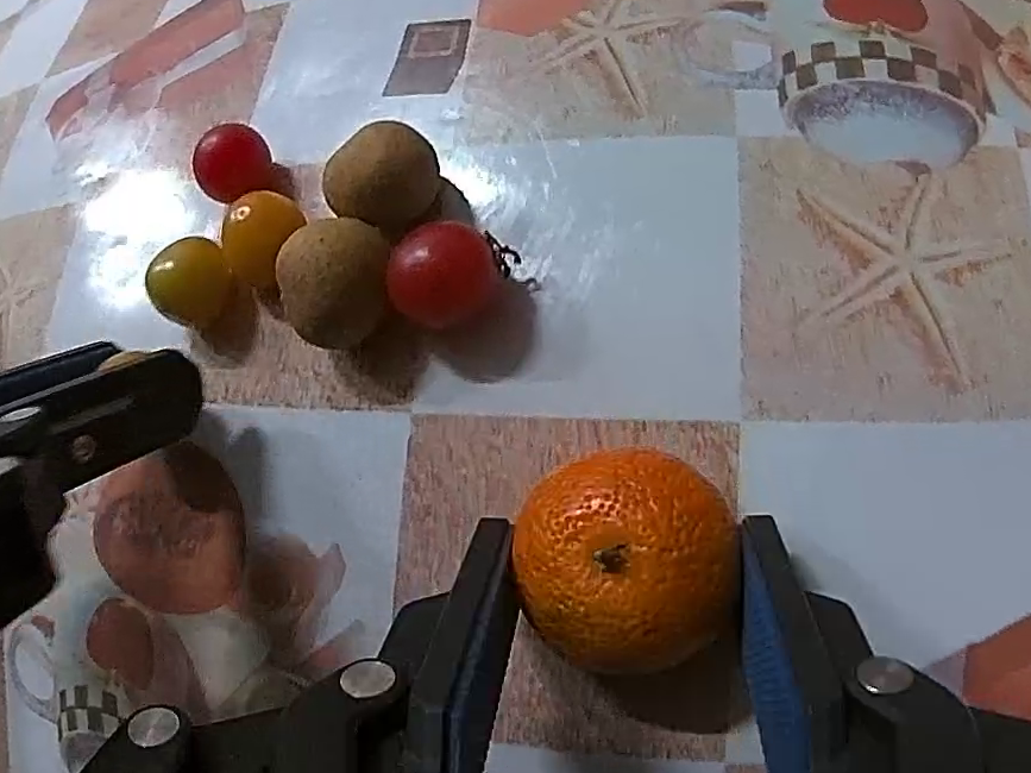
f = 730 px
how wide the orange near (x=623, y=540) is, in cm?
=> Roughly 3.4 centimetres.
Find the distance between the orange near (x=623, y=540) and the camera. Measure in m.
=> That's 0.101 metres.
